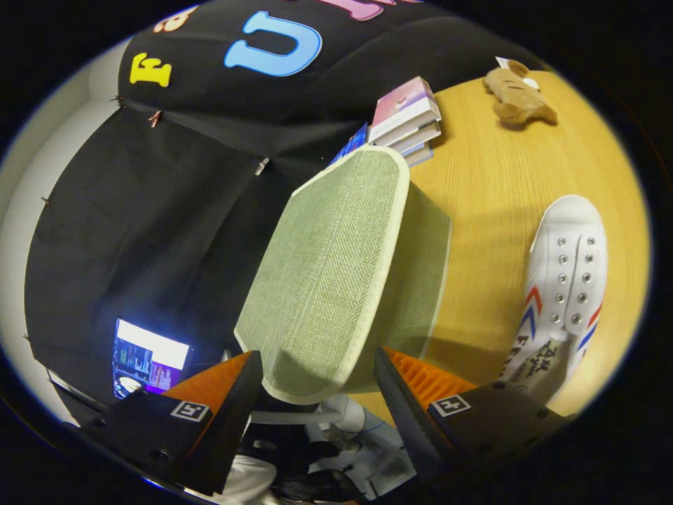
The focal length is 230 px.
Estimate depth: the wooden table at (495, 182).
25.6 centimeters
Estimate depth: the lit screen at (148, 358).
55.0 centimeters
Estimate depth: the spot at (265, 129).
87.7 centimeters
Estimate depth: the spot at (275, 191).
105.4 centimeters
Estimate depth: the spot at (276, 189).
105.5 centimeters
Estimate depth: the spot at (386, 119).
39.7 centimeters
